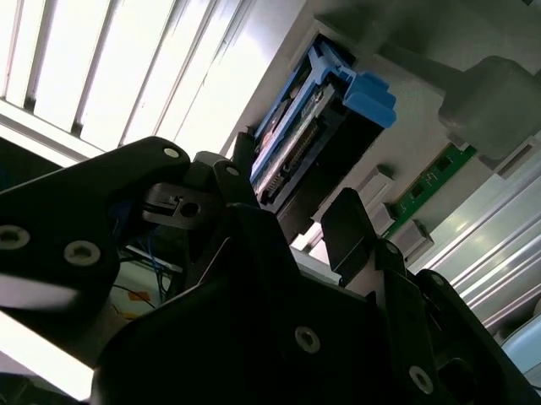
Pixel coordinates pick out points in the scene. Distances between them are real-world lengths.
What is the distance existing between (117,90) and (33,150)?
101 millimetres

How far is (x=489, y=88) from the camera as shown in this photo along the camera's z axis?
116 mm

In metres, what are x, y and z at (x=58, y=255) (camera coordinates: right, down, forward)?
(-0.039, 0.010, 0.061)

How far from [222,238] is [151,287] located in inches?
53.62

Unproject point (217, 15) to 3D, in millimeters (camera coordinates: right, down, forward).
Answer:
(-37, -131, 234)

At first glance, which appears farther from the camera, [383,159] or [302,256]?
[302,256]

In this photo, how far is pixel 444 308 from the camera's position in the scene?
0.353ft

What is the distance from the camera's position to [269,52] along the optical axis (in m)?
0.24

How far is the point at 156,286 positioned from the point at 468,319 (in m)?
1.36

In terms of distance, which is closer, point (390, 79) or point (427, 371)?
point (427, 371)

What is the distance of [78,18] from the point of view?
238 millimetres

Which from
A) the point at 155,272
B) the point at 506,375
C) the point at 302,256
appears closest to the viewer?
the point at 506,375

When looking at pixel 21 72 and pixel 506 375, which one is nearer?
pixel 506 375

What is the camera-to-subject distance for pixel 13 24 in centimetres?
24.2

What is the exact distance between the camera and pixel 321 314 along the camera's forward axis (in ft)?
0.24

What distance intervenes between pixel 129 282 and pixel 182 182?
4.514 ft

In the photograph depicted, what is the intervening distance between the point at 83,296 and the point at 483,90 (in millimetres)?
135

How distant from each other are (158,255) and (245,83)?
1016 millimetres

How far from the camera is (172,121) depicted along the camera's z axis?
0.28 meters

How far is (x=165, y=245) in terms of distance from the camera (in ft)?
4.38

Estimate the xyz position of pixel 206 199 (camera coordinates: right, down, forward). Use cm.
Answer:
(-2.0, 0.0, 10.7)

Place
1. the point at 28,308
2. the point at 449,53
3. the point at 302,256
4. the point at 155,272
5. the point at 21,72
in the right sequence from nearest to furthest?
the point at 28,308, the point at 449,53, the point at 21,72, the point at 302,256, the point at 155,272

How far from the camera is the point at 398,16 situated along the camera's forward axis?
0.23m
